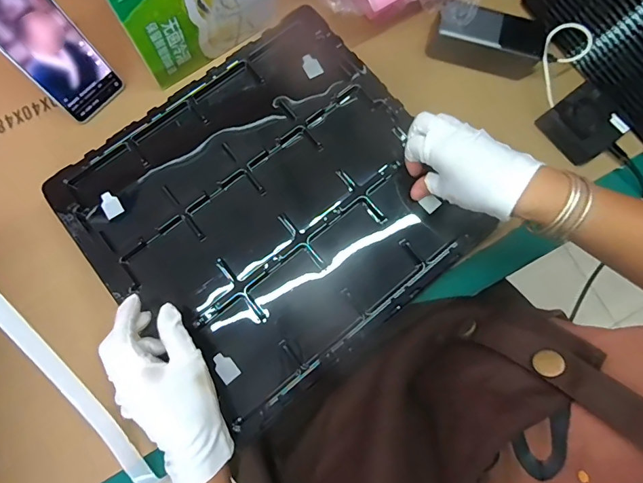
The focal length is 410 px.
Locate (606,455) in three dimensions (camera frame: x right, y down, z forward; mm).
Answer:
(143, 107, 232)

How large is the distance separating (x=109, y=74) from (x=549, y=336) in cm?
53.7

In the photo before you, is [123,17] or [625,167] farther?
[625,167]

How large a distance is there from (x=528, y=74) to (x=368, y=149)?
25.1 cm

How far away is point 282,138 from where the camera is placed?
46.5cm

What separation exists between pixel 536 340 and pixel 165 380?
283 mm

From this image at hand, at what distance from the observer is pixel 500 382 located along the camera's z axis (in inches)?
10.94

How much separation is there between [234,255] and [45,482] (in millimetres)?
332

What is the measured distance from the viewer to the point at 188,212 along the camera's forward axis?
0.439 metres

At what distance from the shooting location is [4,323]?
1.199ft

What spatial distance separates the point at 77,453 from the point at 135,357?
25.1 centimetres

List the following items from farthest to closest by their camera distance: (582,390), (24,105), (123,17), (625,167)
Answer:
(625,167)
(24,105)
(123,17)
(582,390)

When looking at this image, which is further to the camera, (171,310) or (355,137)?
(355,137)

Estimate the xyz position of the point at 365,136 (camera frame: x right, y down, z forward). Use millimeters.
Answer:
(49, -124, 482)

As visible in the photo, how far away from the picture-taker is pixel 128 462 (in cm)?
43.4

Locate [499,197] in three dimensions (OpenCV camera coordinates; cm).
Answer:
(16.1, -4.2, 39.3)

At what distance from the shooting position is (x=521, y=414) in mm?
261

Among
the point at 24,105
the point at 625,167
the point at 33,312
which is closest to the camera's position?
the point at 33,312

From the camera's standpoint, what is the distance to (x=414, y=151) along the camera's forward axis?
0.433 m

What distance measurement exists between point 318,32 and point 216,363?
1.278 ft

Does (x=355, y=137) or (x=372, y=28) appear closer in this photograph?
(x=355, y=137)

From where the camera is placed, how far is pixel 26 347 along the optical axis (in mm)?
376

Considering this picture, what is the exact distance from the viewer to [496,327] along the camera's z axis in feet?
1.029
